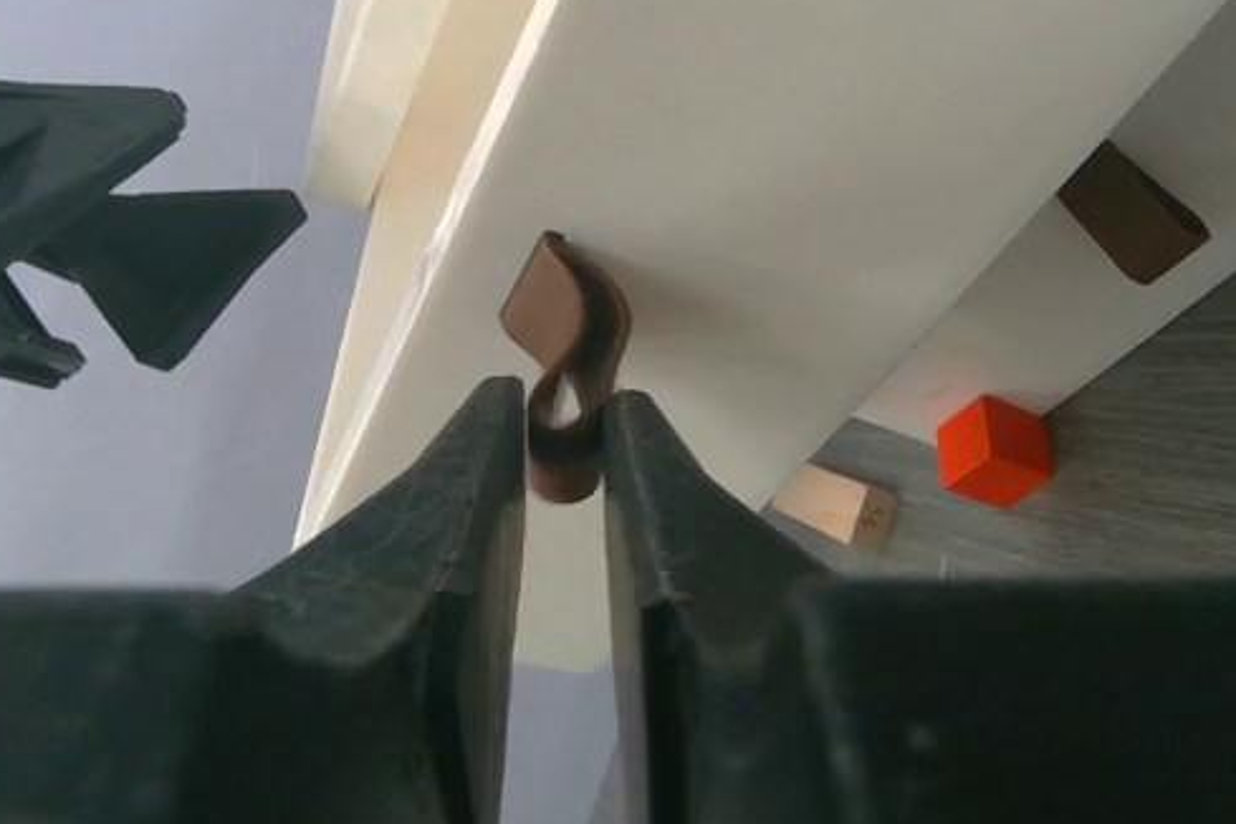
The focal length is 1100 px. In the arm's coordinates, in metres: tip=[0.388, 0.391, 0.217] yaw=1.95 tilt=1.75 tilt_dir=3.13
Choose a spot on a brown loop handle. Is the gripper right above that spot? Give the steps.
Brown loop handle: at (567, 312)
Spot straight below the gripper: (561, 414)
Error right in the picture ≈ 0.008 m
Error up in the picture ≈ 0.013 m
Picture right, in the arm's axes = (cos(yaw), sin(yaw)) = (cos(1.95), sin(1.95)) = (-0.370, 0.929)
Picture up, in the arm's axes = (-sin(yaw), cos(yaw)) = (-0.929, -0.370)
Move = error right × picture right + error up × picture up = 0.008 × (-0.370, 0.929) + 0.013 × (-0.929, -0.370) = (-0.015, 0.003) m
Target = tip + move = (0.388, 0.391) + (-0.015, 0.003) = (0.373, 0.394) m
Length of the move = √((-0.015)² + 0.003²) = 0.015 m
Lined up (within 0.02 m)? 0.015 < 0.02, so yes
